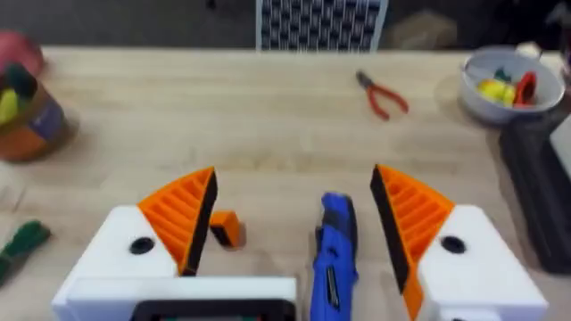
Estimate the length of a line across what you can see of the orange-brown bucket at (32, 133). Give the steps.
Physical size ≈ 7.9 cm
Edge pixels: (15, 116), (51, 148)
Size in the image = √((51 - 15)² + (148 - 116)²) = 48 px
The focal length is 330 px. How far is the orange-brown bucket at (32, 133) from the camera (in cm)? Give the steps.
Distance from the camera = focal length · physical size / size in the image = 330 · 7.9 / 48 = 54.3 cm
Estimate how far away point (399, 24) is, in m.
2.100
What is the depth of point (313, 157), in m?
0.535
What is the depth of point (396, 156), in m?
0.532
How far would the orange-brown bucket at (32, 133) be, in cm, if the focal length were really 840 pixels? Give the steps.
Distance from the camera = focal length · physical size / size in the image = 840 · 7.9 / 48 = 138.2 cm
